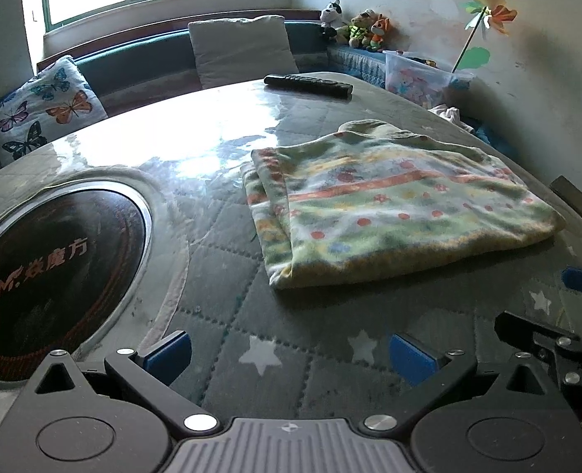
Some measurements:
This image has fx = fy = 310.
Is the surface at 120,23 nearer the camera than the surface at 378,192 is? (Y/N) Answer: N
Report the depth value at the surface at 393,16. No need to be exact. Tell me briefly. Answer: 1500 mm from the camera.
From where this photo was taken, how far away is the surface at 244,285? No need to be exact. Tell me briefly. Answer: Around 203 mm.
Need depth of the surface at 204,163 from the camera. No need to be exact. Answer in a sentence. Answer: The camera is 321 mm from the surface at 204,163.
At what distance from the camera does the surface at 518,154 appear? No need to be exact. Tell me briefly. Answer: 1185 mm, roughly.
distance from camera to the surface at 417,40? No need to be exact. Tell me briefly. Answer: Maybe 1448 mm.
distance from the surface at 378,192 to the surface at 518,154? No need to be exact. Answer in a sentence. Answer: My estimate is 1461 mm.
